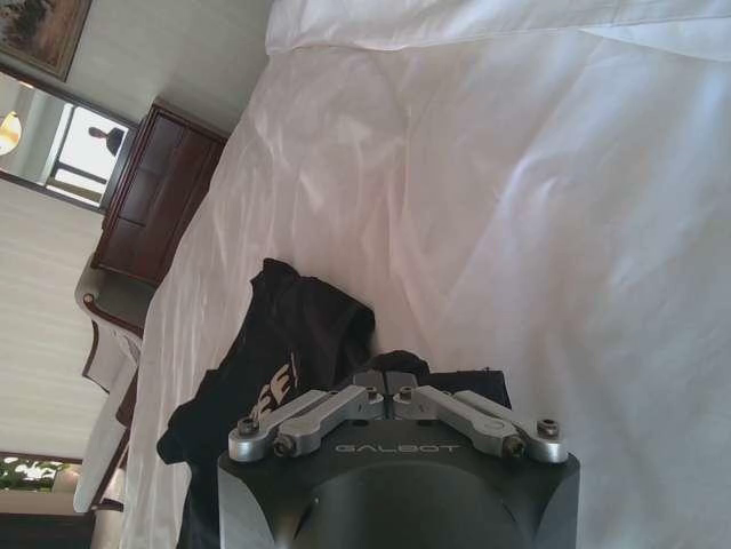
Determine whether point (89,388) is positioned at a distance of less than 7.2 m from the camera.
yes

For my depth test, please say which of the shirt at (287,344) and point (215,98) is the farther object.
point (215,98)

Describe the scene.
A robot gripper reaches over a bed covered in white linen, with a black garment with light lettering lying under its jaws. The view is rotated, and dark wooden furniture, a mirror and part of a framed picture are visible along the left side.

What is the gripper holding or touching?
Its closed jaws are at the black garment and appear to be touching or gripping it.

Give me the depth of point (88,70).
about 2.83 m

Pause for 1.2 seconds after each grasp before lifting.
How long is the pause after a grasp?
1.2 seconds

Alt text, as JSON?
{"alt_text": "Robot gripper over a black garment on a white bed in a room with wooden furniture"}

